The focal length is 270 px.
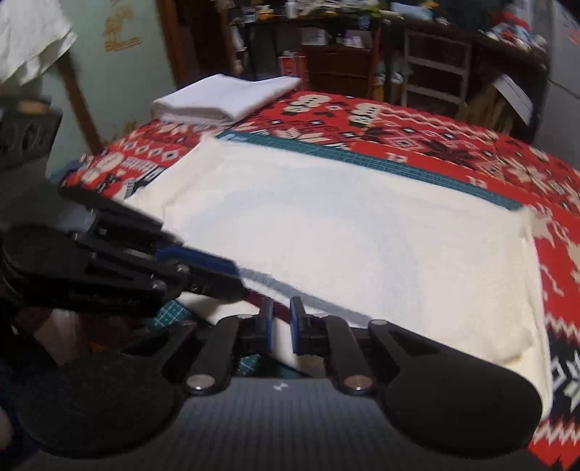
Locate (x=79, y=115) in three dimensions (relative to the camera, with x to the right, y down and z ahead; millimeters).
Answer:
(-1101, -675, 1056)

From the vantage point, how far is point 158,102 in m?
0.491

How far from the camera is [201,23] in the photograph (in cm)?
193.6

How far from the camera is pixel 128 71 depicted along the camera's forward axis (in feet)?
3.962

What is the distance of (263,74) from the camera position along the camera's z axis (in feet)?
7.180

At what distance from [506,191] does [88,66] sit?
178.3 centimetres

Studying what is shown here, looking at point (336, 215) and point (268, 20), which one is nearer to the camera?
point (336, 215)

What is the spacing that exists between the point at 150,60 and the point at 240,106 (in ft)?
4.783

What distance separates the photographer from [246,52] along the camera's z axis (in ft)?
5.677

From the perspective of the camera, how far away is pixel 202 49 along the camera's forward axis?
7.146 ft

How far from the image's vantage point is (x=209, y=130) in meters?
0.432

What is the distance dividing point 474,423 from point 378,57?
1771 mm

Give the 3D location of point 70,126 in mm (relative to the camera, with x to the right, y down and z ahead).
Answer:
(-1137, -611, 1036)

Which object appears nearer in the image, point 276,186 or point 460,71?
point 276,186

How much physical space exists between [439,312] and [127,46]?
6.064 ft

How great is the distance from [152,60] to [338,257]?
180.9 cm

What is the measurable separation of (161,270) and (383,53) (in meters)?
1.707

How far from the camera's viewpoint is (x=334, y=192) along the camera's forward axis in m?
0.245

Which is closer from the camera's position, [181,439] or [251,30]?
[181,439]

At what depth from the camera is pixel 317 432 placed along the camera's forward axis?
0.132 ft

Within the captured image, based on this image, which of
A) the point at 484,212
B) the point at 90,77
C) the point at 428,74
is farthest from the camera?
the point at 428,74

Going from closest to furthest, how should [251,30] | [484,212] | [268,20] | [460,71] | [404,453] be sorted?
[404,453] < [484,212] < [460,71] < [268,20] < [251,30]

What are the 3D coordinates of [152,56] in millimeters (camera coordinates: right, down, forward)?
(-810, -1162, 1286)
